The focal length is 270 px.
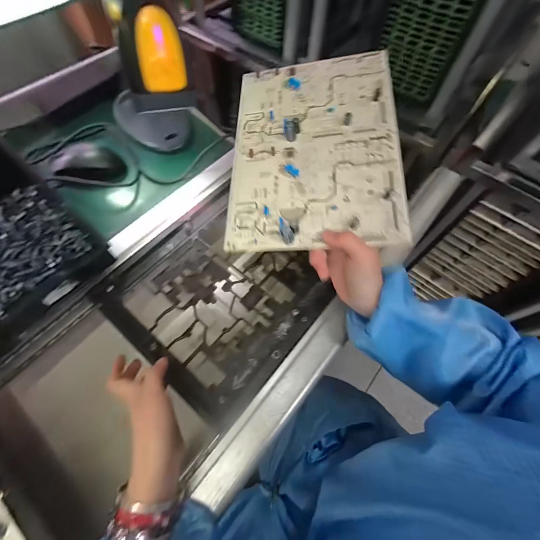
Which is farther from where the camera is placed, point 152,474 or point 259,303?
point 259,303

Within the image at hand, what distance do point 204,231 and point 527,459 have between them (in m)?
0.43

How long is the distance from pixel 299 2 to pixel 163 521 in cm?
85.3

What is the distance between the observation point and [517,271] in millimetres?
686

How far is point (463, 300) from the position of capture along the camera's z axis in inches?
13.59

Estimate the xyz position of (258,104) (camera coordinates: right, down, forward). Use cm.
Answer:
(-1.7, -23.1, 38.2)

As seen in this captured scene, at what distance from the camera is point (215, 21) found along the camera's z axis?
0.75 m

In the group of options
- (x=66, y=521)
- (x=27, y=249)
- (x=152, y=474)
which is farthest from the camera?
(x=27, y=249)

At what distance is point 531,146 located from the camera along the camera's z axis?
1.656 feet

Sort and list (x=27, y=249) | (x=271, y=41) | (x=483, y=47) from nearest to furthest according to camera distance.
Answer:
(x=27, y=249) → (x=483, y=47) → (x=271, y=41)

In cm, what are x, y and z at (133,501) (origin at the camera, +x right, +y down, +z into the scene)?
(-11.7, 19.8, 23.3)

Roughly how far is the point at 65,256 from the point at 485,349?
1.756ft

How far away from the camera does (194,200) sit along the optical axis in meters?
0.46

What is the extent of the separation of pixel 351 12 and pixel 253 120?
74.5cm

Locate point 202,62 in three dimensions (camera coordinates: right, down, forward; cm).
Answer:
(-21.2, -64.9, 85.1)

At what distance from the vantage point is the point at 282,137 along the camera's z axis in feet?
1.16

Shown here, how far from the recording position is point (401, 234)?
27.8 centimetres

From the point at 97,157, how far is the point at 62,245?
180 mm

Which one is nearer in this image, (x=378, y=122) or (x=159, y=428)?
(x=159, y=428)

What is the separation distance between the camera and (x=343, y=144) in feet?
1.09

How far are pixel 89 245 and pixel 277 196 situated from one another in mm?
265

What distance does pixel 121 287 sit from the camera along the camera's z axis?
38.8cm

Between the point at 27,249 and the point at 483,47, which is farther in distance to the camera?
the point at 483,47
